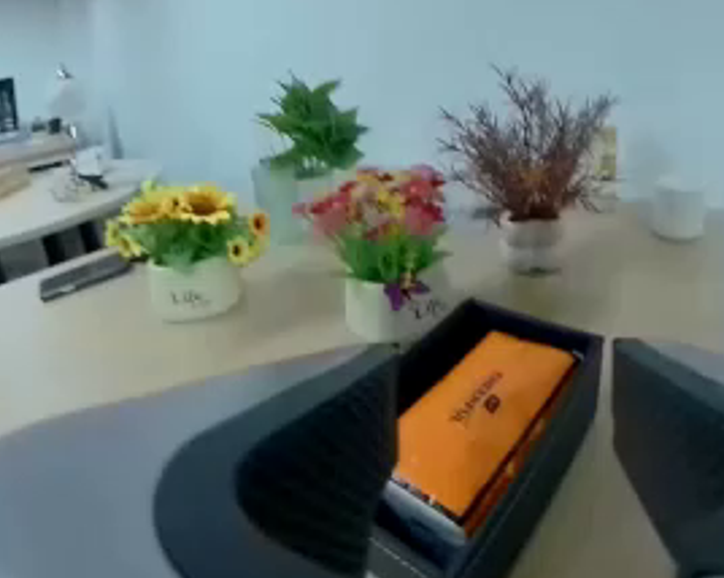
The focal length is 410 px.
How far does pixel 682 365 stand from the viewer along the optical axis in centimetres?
6.7

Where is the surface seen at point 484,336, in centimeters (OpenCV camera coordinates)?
(10.5, 4.5, 36.2)

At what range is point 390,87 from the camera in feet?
3.488

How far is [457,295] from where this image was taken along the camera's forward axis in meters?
0.548

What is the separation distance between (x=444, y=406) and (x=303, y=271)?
43.4 cm

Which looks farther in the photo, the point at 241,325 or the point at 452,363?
the point at 241,325

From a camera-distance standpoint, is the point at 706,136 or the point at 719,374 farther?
the point at 706,136

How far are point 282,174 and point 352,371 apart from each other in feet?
2.349

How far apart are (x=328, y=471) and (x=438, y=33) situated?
1.046 meters

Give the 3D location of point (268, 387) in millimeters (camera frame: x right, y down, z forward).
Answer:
(-18, 19, 84)

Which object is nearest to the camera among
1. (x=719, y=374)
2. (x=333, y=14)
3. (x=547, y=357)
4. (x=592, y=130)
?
(x=719, y=374)

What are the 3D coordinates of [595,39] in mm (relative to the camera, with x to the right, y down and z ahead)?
(448, -488, 609)

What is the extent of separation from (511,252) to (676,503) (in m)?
0.506

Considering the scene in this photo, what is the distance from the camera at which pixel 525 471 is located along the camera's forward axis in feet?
0.729

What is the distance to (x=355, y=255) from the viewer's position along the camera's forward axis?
45.6 cm

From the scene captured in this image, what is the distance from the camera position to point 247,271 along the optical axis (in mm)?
708

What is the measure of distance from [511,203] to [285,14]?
1.236 meters

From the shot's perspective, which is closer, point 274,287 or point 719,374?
point 719,374

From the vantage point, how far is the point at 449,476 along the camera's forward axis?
9.57 inches

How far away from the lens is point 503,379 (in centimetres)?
29.2

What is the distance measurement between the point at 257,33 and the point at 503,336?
157.6cm

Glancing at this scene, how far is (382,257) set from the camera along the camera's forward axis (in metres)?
0.446

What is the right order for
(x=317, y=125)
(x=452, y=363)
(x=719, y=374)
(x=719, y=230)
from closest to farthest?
(x=719, y=374) → (x=452, y=363) → (x=719, y=230) → (x=317, y=125)
